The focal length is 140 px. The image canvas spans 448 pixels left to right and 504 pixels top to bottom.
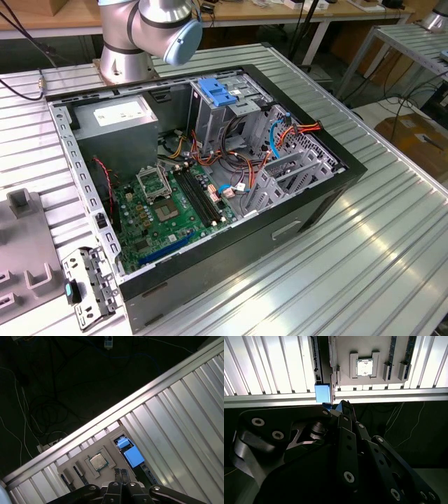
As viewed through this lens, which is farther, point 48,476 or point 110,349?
point 110,349

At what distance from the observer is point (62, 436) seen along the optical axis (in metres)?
1.207

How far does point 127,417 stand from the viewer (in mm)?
364

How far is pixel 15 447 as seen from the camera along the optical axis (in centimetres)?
122.1

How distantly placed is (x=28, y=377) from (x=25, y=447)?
24.50 inches

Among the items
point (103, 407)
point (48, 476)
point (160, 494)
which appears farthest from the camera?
point (103, 407)

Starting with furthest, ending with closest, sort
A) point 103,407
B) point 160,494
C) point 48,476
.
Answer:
1. point 103,407
2. point 48,476
3. point 160,494

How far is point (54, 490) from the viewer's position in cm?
36.0

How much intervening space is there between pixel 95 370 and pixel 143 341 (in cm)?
50.3

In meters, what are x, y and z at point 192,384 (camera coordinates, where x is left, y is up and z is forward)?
(-0.214, 0.099, 0.364)

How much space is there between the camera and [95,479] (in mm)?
350

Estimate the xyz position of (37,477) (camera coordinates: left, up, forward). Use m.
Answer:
(0.195, -0.146, 0.361)

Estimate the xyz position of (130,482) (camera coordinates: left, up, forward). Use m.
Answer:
(-0.015, -0.051, 0.116)

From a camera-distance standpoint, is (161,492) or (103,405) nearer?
(161,492)

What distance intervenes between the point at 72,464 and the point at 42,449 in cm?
99.8

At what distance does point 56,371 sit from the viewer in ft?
3.996

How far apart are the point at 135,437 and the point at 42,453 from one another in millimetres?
249

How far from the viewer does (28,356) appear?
48.33 inches

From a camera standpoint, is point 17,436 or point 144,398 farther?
point 17,436

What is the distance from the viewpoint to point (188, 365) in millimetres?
365

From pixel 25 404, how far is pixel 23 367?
0.338m

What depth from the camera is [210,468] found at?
13.97 inches

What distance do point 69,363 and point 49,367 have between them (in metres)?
0.182
